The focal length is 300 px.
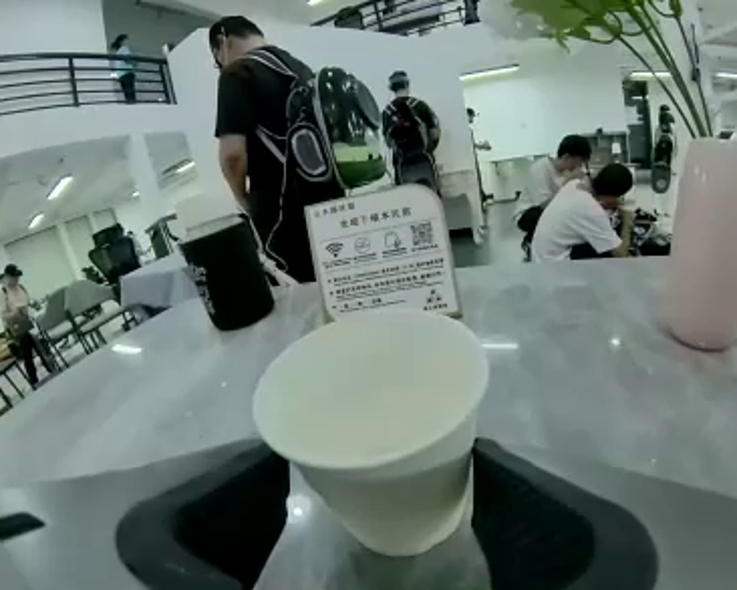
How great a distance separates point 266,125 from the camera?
2.711 ft

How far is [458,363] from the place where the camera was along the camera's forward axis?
8.2 cm

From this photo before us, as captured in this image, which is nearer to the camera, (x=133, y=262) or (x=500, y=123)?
(x=133, y=262)

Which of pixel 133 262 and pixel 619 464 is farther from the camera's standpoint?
pixel 133 262

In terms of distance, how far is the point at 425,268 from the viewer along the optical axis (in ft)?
0.810

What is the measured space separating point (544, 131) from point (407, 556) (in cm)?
499.2

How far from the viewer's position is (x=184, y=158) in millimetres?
3739

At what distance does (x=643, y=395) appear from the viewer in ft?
0.404

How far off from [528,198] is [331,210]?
225.4 cm

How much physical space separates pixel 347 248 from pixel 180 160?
15.496 feet

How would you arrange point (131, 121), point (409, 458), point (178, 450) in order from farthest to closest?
point (131, 121)
point (178, 450)
point (409, 458)

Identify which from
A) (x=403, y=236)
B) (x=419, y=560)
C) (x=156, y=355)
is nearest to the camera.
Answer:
(x=419, y=560)

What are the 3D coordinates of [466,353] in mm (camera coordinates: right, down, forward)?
(28, 17, 84)

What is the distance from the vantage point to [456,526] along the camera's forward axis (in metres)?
0.097

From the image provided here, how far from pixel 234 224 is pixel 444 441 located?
0.318 metres

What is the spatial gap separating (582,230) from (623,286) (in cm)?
139.5

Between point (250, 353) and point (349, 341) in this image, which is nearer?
point (349, 341)

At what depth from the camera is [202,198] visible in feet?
0.994

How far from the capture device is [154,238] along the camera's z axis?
10.325 ft

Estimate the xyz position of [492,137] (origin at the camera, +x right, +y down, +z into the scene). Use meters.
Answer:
(1.769, -2.258, 3.893)

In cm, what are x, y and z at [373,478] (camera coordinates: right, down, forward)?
(0.1, 4.3, 6.4)

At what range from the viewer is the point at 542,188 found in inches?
73.66

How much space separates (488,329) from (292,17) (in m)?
6.316
